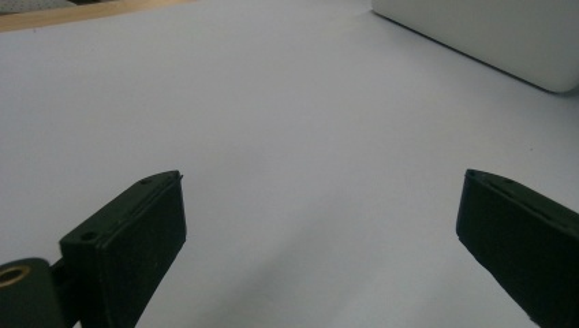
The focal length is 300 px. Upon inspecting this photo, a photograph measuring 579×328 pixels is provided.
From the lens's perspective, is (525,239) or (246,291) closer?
(525,239)

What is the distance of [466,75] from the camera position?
1.068 feet

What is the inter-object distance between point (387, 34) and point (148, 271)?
396 mm

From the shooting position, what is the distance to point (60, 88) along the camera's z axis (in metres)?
0.235

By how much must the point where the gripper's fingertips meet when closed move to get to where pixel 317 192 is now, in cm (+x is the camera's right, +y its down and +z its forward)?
(0.8, 1.0, 7.9)

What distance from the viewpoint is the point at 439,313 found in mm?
148

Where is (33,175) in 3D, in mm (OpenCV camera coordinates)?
(-154, 7, 177)

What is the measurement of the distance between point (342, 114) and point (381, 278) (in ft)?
0.462

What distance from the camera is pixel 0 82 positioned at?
0.758 feet

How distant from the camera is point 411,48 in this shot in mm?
357

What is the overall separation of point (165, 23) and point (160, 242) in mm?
327

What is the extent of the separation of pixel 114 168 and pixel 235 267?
0.103 meters

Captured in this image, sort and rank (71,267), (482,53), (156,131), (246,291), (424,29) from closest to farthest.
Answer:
(71,267)
(246,291)
(156,131)
(482,53)
(424,29)

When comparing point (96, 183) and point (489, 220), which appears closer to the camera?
point (489, 220)

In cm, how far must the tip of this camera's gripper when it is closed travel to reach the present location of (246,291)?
7.0

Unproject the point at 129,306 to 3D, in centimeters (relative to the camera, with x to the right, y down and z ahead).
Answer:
(-3.5, 3.1, 6.4)

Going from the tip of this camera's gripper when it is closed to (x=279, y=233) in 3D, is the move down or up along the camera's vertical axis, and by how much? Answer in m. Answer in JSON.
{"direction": "down", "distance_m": 0.032}

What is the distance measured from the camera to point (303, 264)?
0.157 m

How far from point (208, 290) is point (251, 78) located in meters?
0.192

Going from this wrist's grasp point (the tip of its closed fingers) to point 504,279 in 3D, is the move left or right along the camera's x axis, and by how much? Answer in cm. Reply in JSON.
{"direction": "right", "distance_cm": 4.8}

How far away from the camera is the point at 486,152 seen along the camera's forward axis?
24.0cm

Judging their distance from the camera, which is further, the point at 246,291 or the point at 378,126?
the point at 378,126

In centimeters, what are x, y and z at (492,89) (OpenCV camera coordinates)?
(21.5, -7.9, 31.2)

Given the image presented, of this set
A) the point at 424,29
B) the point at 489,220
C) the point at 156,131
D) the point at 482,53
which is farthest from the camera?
the point at 424,29

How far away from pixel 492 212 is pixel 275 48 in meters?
0.285

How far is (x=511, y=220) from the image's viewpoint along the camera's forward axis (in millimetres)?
74

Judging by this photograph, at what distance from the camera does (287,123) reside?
235 mm
